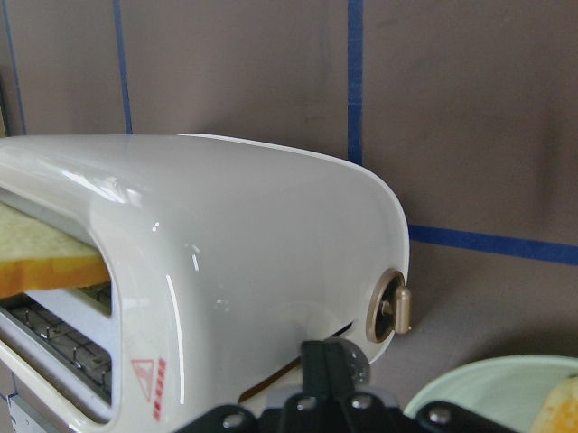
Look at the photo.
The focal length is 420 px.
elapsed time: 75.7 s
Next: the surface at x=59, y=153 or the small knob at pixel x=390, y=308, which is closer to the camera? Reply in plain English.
Between the surface at x=59, y=153 and the small knob at pixel x=390, y=308, the lens is nearest to the surface at x=59, y=153.
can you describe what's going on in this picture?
a glossy white toaster with a slice of bread sticking out of one slot sits on a brownish surface marked with blue lines. a pale green plate with a piece of food on it is at the lower right, and part of a black gripper shows at the bottom edge.
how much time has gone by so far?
75.7 seconds
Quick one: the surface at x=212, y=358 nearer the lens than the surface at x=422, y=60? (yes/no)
yes
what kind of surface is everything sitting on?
a brownish-grey surface with blue tape lines
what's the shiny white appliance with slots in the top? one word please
toaster
